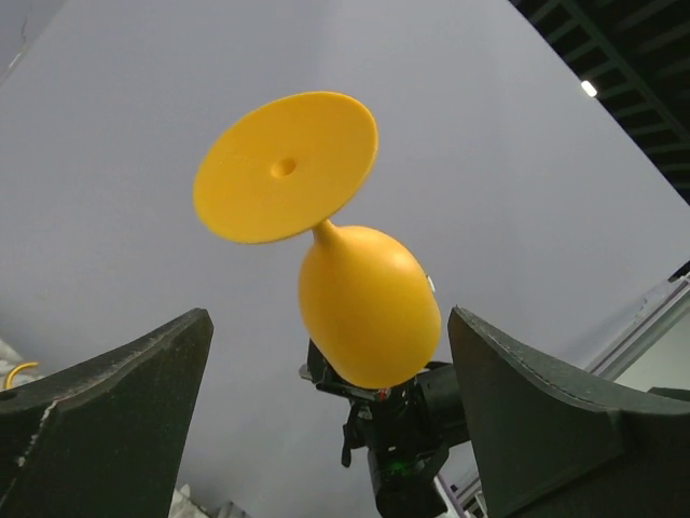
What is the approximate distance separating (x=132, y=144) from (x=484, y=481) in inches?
28.82

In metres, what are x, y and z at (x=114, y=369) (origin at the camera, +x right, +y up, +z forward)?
(-0.051, -0.023, 0.091)

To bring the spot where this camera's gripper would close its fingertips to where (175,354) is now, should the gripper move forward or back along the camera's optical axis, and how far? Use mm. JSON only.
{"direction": "back", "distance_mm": 32}

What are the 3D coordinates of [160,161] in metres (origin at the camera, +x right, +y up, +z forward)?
(-0.306, 0.167, 0.682)

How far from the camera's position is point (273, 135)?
167 mm

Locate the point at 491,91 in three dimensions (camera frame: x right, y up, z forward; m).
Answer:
(0.217, 0.263, 0.639)

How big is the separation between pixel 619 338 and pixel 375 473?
514 millimetres

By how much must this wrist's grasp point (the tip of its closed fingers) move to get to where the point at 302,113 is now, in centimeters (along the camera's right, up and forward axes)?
(-1.1, 7.8, 1.7)

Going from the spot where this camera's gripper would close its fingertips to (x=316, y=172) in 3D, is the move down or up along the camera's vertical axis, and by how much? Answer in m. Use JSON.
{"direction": "up", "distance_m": 0.051}

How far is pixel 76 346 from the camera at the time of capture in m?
0.737

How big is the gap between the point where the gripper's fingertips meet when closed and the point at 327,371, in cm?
18.1

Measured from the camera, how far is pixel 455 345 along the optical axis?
5.55 inches

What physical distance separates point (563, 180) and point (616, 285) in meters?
0.195

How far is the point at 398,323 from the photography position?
228 millimetres

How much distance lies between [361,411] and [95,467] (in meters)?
0.310

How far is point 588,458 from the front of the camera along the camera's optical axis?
0.064 meters

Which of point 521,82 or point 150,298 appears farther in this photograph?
point 150,298

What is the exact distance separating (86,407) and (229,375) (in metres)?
0.699

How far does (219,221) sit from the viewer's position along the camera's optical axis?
15.2 cm

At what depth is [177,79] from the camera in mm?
656

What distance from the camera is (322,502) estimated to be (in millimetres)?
772

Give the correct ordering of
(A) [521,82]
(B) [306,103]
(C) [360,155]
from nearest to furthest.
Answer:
(C) [360,155], (B) [306,103], (A) [521,82]

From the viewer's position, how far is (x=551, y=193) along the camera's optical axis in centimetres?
66.1

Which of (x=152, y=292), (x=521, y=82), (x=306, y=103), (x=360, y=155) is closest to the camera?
(x=360, y=155)

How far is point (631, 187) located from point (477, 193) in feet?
0.798

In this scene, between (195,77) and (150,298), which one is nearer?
(195,77)
